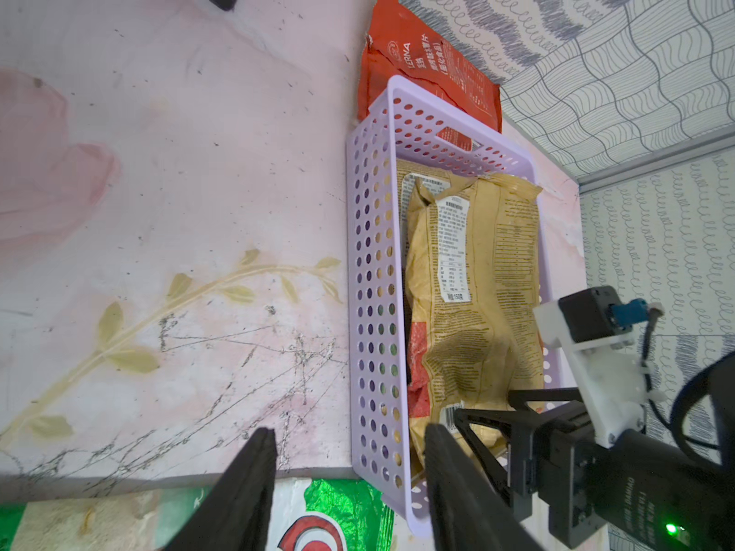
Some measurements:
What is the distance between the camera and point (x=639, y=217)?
It's about 70.7 cm away.

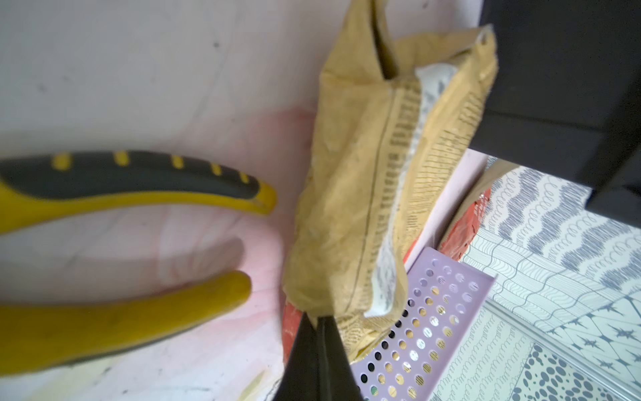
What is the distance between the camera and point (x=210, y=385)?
It's about 12.1 cm away.

